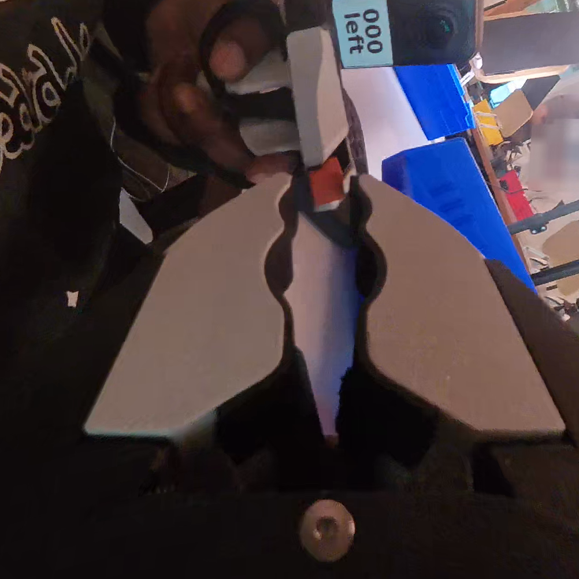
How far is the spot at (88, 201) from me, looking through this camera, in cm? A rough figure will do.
20
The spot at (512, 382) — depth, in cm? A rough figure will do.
7
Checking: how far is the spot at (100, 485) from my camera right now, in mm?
64
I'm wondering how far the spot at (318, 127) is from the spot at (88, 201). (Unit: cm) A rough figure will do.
11
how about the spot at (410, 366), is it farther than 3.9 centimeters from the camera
Yes
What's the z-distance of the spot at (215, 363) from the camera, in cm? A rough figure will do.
8
